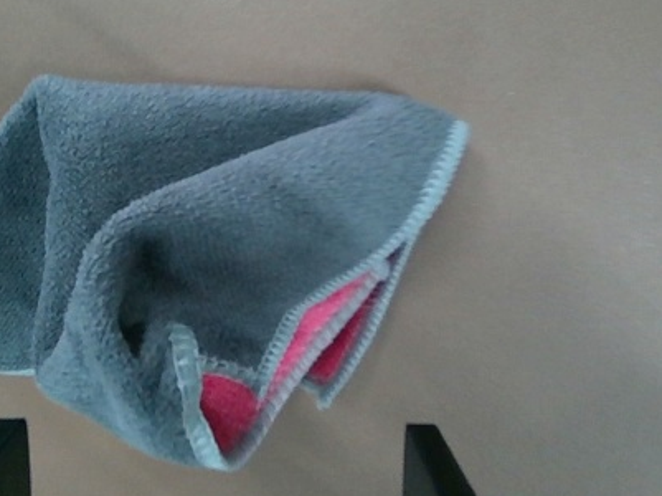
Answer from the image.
In the end effector's frame, what displacement reaches the towel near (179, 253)? left 0.5 in / up 1.8 in / forward 0.5 in
Still short of the pink underside near (230, 402) after the jaws advance 3.2 in straight ahead? Answer yes or no. no
